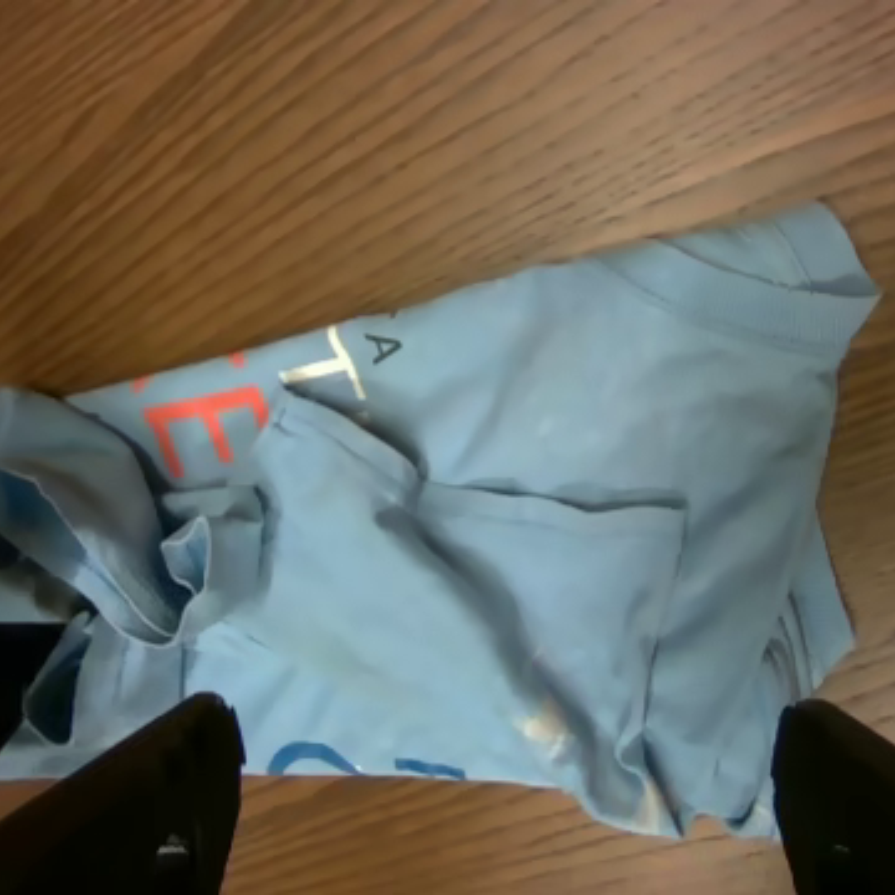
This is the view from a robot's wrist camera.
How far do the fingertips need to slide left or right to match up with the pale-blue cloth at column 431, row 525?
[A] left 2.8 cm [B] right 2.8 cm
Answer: A
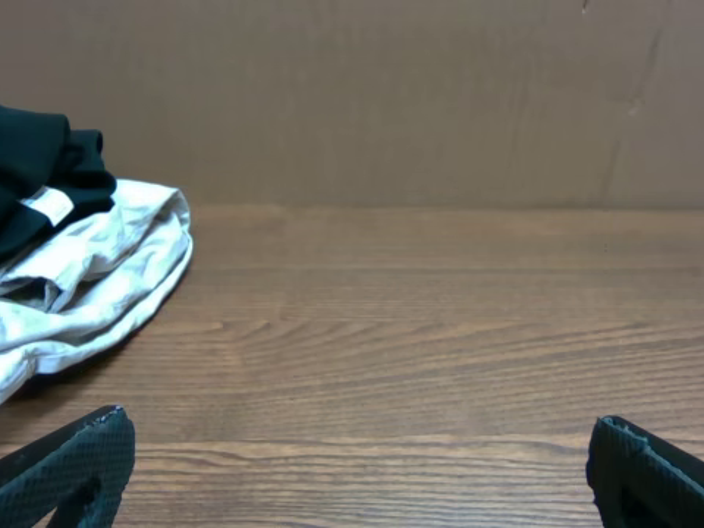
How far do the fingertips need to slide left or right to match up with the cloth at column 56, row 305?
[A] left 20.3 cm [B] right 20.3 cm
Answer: A
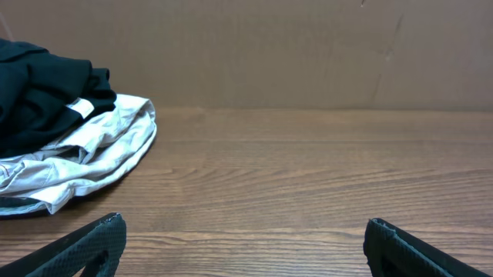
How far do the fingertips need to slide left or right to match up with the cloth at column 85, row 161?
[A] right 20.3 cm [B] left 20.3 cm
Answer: B
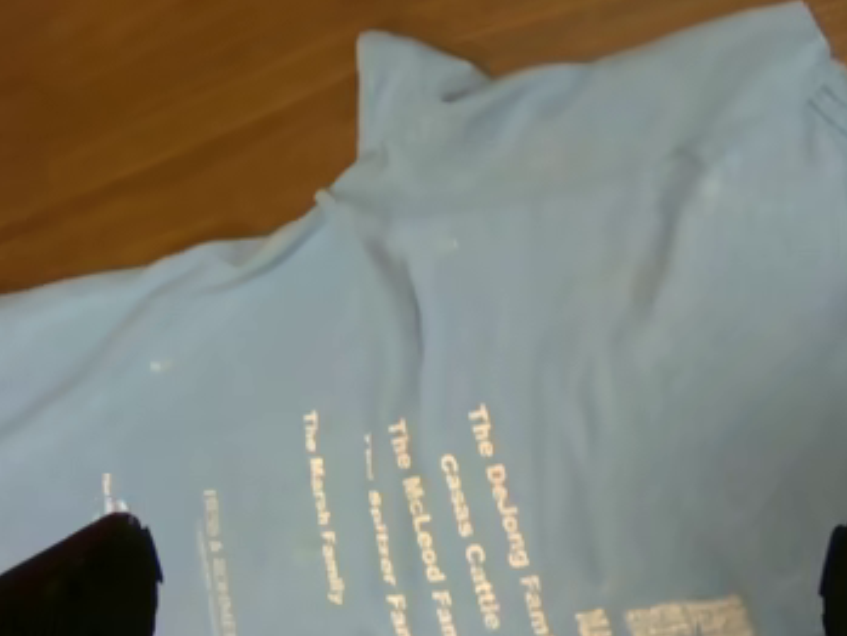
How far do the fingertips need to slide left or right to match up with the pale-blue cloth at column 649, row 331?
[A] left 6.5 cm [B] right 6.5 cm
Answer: B
